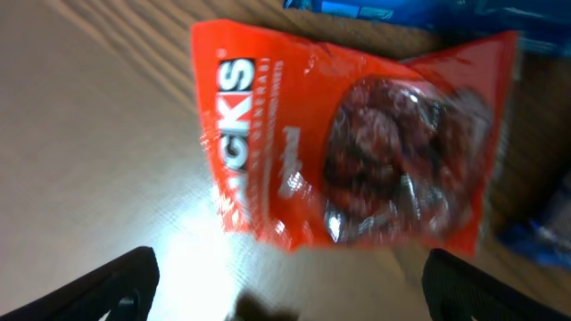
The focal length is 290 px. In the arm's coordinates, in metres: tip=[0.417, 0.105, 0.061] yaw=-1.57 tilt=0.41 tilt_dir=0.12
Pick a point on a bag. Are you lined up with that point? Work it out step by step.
Bag: at (350, 135)
Going straight down, the gripper lands at: (289, 233)
Error right in the picture ≈ 0.025 m
Error up in the picture ≈ 0.044 m
Picture right, in the arm's axes = (cos(yaw), sin(yaw)) = (cos(-1.57), sin(-1.57)) = (0.001, -1.000)
Picture up, in the arm's axes = (-sin(yaw), cos(yaw)) = (1.000, 0.001)
Move = error right * picture right + error up * picture up = 0.025 * (0.001, -1.000) + 0.044 * (1.000, 0.001) = (0.044, -0.025) m
Target = tip + move = (0.417, 0.105) + (0.044, -0.025) = (0.461, 0.080) m
Length of the move = sqrt(0.044^2 + (-0.025)^2) = 0.051 m
Lined up (within 0.02 m)? 0.051 >= 0.02, so no
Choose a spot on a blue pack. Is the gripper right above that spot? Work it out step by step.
Blue pack: at (484, 17)
Going straight down, the gripper lands at: (289, 233)
Error right in the picture ≈ 0.087 m
Error up in the picture ≈ 0.098 m
Picture right, in the arm's axes = (cos(yaw), sin(yaw)) = (cos(-1.57), sin(-1.57)) = (0.001, -1.000)
Picture up, in the arm's axes = (-sin(yaw), cos(yaw)) = (1.000, 0.001)
Move = error right * picture right + error up * picture up = 0.087 * (0.001, -1.000) + 0.098 * (1.000, 0.001) = (0.098, -0.087) m
Target = tip + move = (0.417, 0.105) + (0.098, -0.087) = (0.515, 0.018) m
Length of the move = sqrt(0.098^2 + (-0.087)^2) = 0.131 m
Lined up (within 0.02 m)? 0.131 >= 0.02, so no
